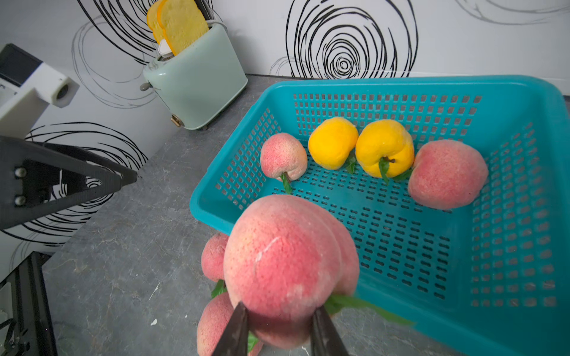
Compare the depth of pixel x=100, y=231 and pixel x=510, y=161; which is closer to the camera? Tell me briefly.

Pixel x=510, y=161, by the look of it.

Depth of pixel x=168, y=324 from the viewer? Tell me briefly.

29.4cm from the camera.

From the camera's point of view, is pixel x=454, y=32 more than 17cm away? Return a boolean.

true

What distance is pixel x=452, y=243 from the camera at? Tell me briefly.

23.6cm.

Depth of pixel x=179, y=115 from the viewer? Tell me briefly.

I'd say 51.4cm.

